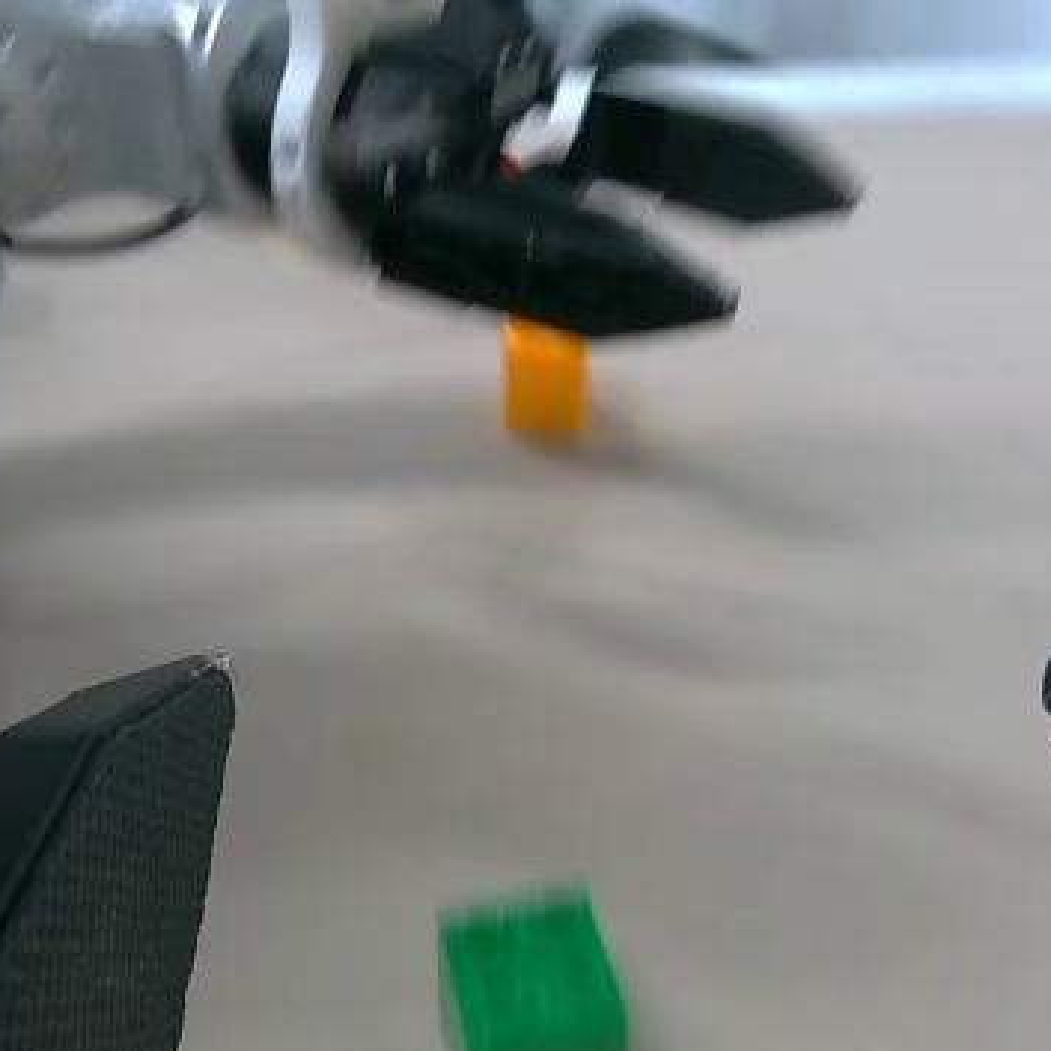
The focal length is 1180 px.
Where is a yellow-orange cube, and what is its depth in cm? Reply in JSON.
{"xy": [546, 376], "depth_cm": 41.2}
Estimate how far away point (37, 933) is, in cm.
6.3
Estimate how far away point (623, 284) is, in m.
0.249
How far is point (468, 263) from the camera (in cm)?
26.1
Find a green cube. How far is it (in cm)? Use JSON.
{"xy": [531, 1013], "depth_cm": 20.8}
